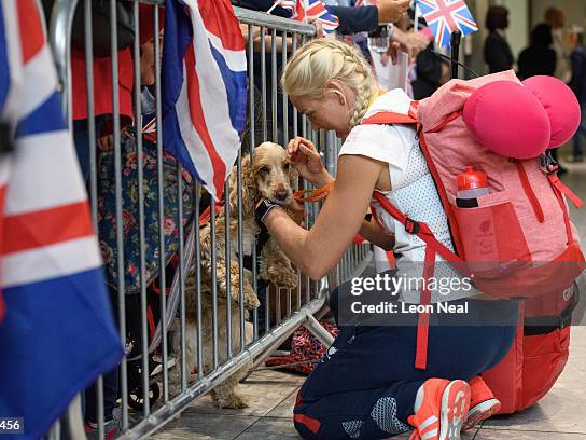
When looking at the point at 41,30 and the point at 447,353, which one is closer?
the point at 41,30

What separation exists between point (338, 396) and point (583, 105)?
1235cm

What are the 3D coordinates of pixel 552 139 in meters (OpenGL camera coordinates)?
(0.80, 0.25, -3.33)

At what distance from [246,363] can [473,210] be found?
99 cm

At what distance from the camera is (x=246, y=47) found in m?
3.71

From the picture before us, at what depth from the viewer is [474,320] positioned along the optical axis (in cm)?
328

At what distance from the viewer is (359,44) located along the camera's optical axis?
5.50 m

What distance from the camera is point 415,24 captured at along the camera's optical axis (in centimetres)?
652

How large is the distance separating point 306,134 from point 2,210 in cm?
246

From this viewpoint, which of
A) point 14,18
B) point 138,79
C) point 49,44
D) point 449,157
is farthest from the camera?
point 449,157

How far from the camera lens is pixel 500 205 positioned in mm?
3135

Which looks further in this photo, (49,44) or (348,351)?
(348,351)

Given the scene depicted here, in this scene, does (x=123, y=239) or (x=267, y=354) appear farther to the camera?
(x=267, y=354)

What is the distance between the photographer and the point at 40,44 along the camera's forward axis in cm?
197

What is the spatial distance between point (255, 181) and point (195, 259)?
506 mm

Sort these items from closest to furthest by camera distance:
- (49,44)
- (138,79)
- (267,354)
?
(49,44) < (138,79) < (267,354)

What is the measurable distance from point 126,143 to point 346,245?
716 mm

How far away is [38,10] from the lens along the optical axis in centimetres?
203

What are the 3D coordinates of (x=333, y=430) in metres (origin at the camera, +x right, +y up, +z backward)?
(0.13, -0.65, -3.31)

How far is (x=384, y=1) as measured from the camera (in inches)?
199

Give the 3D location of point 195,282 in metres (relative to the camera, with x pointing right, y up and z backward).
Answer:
(-0.29, -0.19, -3.22)

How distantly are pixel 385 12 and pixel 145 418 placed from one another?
2762 millimetres

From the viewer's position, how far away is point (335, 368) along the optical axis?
334 cm
